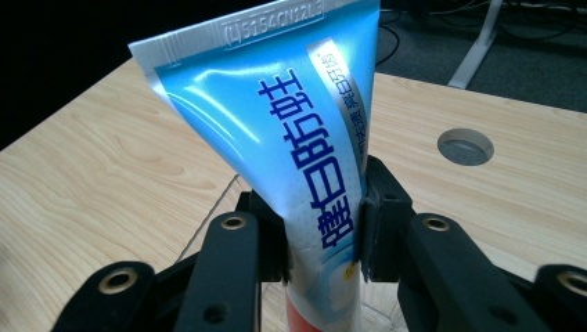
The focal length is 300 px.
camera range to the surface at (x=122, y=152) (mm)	375
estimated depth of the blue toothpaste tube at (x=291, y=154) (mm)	75
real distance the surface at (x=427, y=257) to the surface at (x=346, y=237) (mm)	24
